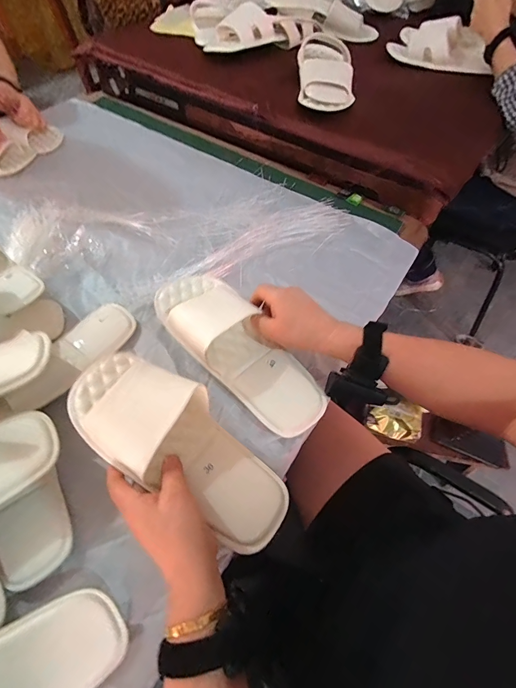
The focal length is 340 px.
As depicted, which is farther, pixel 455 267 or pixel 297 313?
pixel 455 267

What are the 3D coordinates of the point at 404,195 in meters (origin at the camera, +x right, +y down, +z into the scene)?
(0.293, -0.296, 0.688)

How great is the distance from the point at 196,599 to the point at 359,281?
501 millimetres

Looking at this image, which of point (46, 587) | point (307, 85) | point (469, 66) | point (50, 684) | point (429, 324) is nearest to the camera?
point (50, 684)

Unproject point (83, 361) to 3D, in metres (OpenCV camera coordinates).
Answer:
(-0.241, 0.024, 0.476)

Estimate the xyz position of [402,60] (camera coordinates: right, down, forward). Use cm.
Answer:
(36.2, -70.7, 86.0)

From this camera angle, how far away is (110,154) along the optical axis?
0.761m

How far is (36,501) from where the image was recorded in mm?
395

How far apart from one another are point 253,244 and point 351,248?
0.594 feet

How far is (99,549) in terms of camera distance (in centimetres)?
37.8

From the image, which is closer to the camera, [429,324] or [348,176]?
[348,176]

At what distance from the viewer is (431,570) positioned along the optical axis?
0.388 meters

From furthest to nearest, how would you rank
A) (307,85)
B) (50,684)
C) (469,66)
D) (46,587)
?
(469,66)
(307,85)
(46,587)
(50,684)

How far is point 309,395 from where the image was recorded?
437 millimetres

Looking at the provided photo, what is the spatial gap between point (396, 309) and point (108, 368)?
128.6 centimetres

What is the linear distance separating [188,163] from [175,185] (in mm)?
76

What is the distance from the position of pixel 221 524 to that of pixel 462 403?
0.926 feet

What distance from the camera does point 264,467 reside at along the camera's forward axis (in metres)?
0.381

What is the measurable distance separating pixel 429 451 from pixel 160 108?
42.17 inches

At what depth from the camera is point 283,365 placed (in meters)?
0.454

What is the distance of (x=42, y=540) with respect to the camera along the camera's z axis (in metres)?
0.369

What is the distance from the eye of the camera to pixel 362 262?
0.620 meters

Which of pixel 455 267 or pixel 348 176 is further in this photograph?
pixel 455 267
